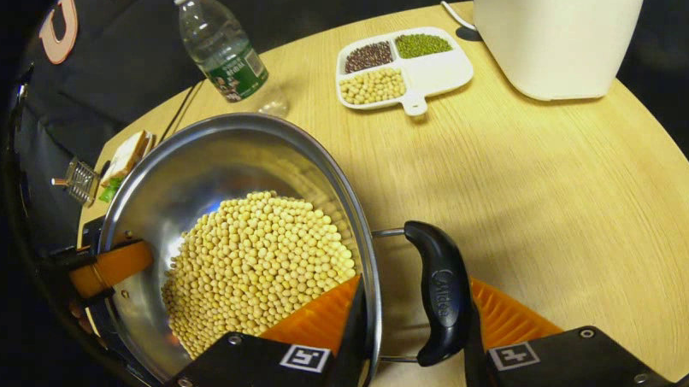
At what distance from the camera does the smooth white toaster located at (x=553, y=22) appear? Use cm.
12.3 cm
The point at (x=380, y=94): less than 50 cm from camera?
yep
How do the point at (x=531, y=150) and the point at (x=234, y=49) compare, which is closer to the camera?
the point at (x=531, y=150)
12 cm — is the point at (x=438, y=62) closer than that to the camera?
nope
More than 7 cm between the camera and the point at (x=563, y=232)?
yep
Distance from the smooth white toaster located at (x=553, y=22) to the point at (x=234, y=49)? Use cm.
30.8 cm
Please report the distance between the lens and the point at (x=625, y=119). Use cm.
16.0 cm
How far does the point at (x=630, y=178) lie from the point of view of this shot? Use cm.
14.2 cm
